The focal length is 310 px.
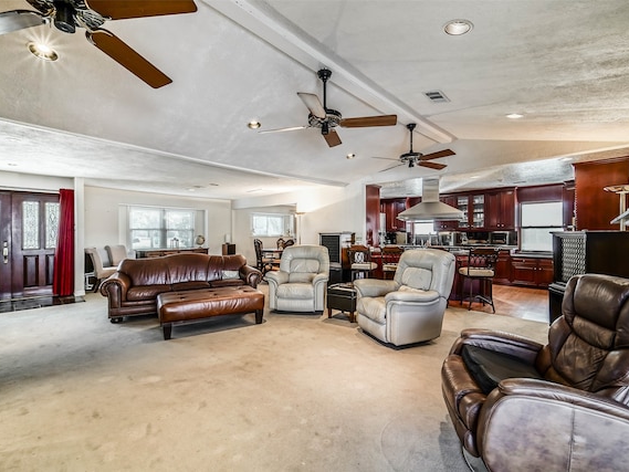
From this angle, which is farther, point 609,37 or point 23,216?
point 23,216

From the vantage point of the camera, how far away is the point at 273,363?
10.0 ft

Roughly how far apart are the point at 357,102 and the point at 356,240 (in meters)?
4.02

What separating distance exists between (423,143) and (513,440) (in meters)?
4.70

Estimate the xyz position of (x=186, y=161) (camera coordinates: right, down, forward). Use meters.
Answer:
(-2.09, -1.21, 5.13)

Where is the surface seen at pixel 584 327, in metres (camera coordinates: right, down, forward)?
(1.49, 0.51, 1.73)

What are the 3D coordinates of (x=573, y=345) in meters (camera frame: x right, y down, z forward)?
(1.46, 0.62, 1.77)

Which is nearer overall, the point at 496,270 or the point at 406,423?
the point at 406,423

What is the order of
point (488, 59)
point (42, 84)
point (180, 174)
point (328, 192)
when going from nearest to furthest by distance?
point (488, 59) < point (42, 84) < point (180, 174) < point (328, 192)

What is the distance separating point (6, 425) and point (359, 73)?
3751 millimetres

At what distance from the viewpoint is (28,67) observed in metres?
2.73

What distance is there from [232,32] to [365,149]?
3.28m

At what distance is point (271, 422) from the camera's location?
82.8 inches

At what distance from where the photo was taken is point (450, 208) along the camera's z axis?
6.61m

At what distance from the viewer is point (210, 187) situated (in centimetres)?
782

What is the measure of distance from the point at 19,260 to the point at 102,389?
5.40 m

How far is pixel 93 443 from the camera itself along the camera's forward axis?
190 centimetres

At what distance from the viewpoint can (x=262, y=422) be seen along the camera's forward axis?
2.10 meters

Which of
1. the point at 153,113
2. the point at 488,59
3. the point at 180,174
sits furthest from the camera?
the point at 180,174

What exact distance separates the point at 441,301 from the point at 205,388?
261 cm

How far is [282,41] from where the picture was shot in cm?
243

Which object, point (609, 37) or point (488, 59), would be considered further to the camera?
point (488, 59)

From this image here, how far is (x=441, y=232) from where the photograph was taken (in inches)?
356
